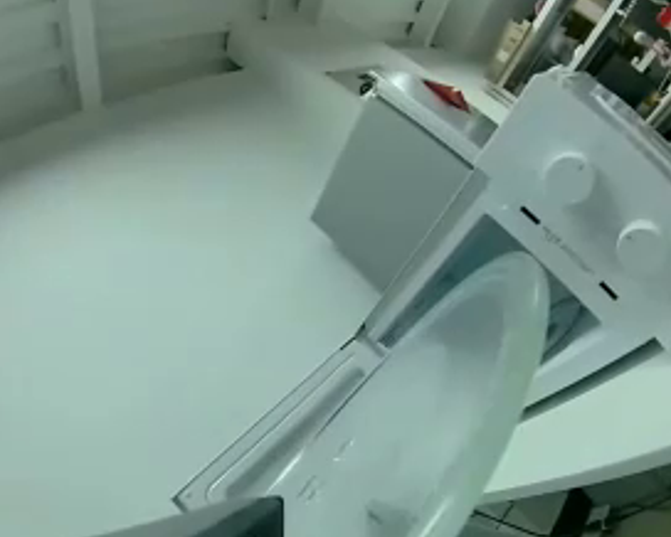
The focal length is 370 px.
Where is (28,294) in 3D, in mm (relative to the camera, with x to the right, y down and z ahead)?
(-1003, 57, 1026)

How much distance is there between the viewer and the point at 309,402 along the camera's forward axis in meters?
0.49

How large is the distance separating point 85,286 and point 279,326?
2.163 feet

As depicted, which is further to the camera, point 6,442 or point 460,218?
point 6,442

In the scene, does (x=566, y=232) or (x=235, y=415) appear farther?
(x=235, y=415)

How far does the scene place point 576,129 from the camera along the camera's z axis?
256mm

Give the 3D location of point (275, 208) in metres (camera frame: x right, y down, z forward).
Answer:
(-0.243, -0.246, 1.506)

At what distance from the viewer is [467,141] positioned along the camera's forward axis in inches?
36.92

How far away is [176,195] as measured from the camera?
4.716 ft

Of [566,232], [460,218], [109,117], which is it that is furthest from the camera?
[109,117]

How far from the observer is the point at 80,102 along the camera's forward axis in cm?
166.3

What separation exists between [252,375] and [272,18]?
2456mm

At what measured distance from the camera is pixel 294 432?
46.3 cm

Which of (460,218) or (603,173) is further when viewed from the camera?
(460,218)

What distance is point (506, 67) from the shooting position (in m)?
3.01

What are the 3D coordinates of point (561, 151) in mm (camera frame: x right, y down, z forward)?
(179, -98, 271)

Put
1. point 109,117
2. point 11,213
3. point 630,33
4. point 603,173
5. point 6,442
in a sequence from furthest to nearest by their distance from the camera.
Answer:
point 630,33 → point 109,117 → point 11,213 → point 6,442 → point 603,173

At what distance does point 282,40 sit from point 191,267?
5.529 ft

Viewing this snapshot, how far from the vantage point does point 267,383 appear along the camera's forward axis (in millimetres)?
1038

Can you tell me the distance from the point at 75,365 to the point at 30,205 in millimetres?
763

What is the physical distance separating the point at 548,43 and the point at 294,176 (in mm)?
2799

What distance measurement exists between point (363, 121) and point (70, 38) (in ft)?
4.98

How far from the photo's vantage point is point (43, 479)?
0.72 m
